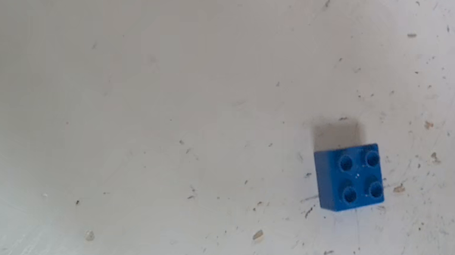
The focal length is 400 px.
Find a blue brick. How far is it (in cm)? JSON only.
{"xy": [349, 177], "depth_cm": 21.6}
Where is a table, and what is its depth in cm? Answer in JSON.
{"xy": [74, 85], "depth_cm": 19.3}
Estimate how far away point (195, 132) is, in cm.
21.1
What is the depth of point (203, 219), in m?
0.212
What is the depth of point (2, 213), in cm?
18.4
